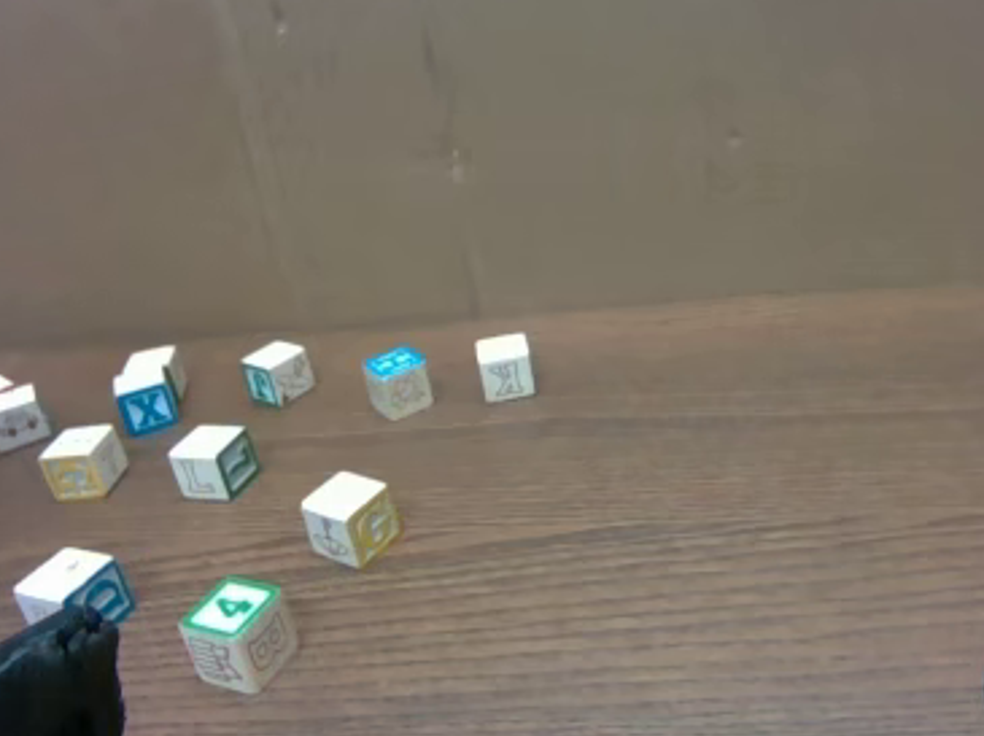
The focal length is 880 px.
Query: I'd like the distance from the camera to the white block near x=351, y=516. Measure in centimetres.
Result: Estimated at 39.5 centimetres.
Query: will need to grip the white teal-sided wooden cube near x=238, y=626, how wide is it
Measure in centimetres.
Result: My estimate is 4.6 centimetres.
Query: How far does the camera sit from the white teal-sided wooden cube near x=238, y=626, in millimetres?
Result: 335 millimetres, roughly.
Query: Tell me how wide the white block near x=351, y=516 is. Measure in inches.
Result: It's about 1.8 inches across.
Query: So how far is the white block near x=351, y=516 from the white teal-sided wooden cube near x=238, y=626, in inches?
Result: That's roughly 2.9 inches.
